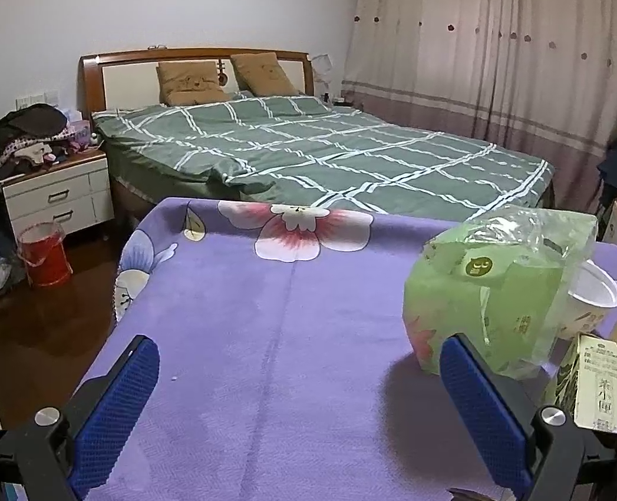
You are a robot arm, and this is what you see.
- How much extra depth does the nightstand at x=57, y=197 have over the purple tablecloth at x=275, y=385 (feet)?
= 4
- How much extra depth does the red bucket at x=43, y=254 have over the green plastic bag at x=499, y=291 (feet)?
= 4
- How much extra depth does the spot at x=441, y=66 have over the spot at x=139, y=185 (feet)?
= 4
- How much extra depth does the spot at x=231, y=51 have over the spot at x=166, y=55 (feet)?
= 1
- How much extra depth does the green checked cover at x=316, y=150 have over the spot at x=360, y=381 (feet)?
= 4
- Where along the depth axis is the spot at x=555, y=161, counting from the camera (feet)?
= 8
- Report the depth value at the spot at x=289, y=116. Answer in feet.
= 8
